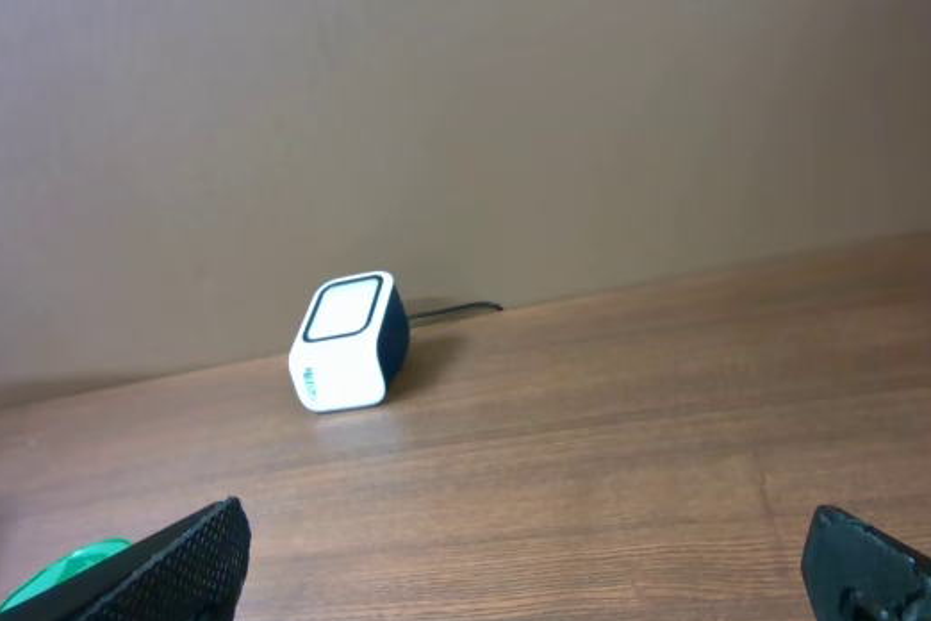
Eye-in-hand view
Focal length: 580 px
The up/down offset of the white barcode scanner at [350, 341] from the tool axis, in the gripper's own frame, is 16.0 cm down.
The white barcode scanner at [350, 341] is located 44.7 cm from the end effector's fingertips.
